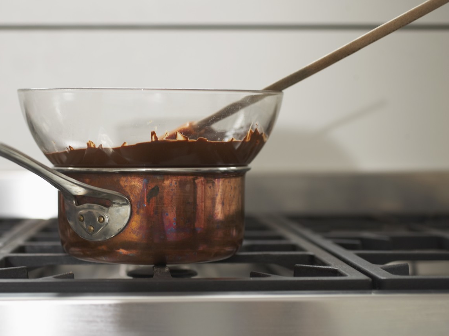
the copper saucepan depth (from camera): 630 millimeters
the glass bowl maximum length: 203 millimeters
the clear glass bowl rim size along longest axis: 221 millimeters
